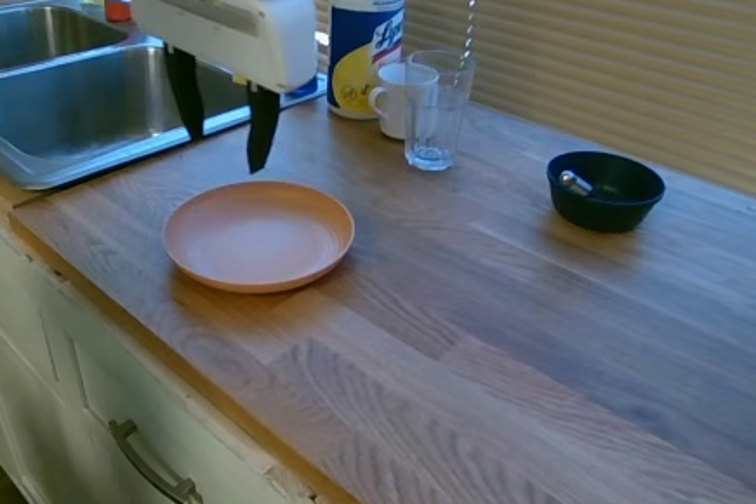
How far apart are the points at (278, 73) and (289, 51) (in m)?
0.020
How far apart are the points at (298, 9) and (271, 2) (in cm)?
2.3
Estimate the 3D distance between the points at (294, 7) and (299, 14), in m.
0.007
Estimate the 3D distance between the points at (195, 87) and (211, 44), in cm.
8.4
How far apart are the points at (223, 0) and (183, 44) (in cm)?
7.6
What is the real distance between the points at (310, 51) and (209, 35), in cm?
9.2
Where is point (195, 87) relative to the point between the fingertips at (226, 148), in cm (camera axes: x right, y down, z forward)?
-2.8, -5.6, -0.5
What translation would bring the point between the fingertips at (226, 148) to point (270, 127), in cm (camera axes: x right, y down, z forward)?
4.4, -1.3, -5.0
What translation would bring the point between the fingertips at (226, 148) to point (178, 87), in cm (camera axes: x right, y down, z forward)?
-4.4, -5.5, -0.8
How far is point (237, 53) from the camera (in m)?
0.536
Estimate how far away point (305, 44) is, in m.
0.508
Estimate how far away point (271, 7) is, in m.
0.481
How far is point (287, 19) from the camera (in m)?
0.490
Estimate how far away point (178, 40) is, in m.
0.585
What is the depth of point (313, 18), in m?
0.508
